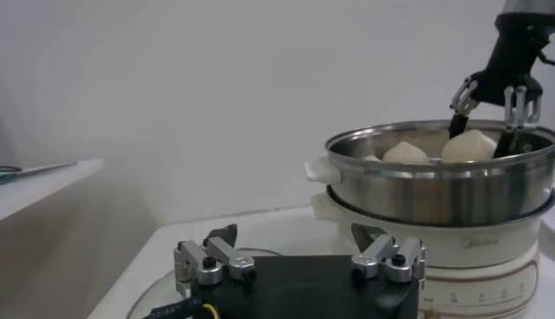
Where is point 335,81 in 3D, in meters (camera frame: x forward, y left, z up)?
(0.696, -0.140, 0.200)

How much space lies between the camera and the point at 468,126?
489 millimetres

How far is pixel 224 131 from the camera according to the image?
71.0 cm

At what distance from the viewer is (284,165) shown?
74.2 cm

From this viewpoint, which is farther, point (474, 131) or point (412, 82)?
point (412, 82)

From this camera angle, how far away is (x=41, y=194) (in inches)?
17.35

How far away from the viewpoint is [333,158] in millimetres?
394

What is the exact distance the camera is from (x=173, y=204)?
75.1cm

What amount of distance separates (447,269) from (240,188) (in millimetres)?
521

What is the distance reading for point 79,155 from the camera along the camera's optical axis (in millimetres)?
698

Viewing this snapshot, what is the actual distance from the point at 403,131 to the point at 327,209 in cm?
24.7

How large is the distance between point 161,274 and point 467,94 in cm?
60.9

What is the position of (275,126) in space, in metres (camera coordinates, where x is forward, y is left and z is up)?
(0.715, 0.006, 0.095)

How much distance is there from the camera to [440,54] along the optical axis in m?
0.696

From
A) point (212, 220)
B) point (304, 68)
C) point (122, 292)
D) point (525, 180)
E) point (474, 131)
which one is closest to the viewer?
point (525, 180)

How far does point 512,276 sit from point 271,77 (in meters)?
0.567

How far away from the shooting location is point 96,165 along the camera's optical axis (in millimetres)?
608

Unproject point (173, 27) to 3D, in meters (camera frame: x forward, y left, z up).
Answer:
(0.641, 0.236, 0.309)

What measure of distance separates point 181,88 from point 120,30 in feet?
0.581

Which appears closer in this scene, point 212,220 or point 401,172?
point 401,172

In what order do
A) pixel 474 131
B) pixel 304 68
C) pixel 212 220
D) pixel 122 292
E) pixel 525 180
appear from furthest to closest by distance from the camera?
pixel 212 220 → pixel 304 68 → pixel 122 292 → pixel 474 131 → pixel 525 180

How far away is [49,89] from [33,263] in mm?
467

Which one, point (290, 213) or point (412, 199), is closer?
point (412, 199)
